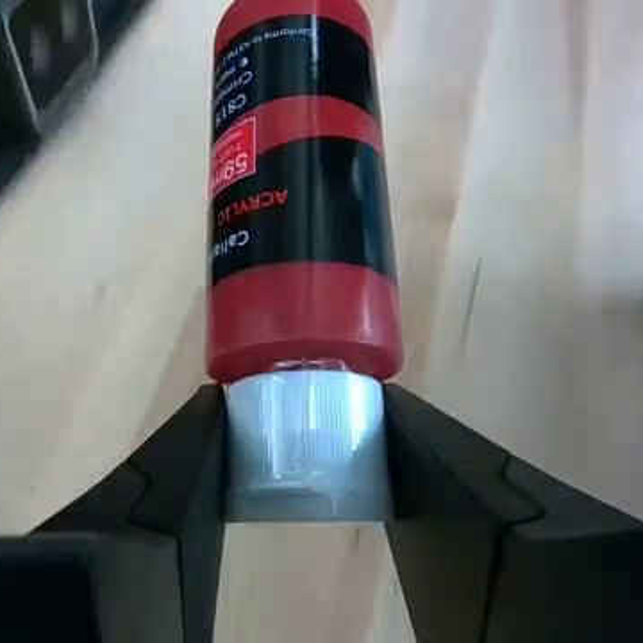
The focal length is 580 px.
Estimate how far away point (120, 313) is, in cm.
16.9
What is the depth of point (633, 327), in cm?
19.2
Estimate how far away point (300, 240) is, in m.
0.09
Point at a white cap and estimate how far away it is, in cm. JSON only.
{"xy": [308, 475], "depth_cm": 8.1}
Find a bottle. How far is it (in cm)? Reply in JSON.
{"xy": [304, 327], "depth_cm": 8.6}
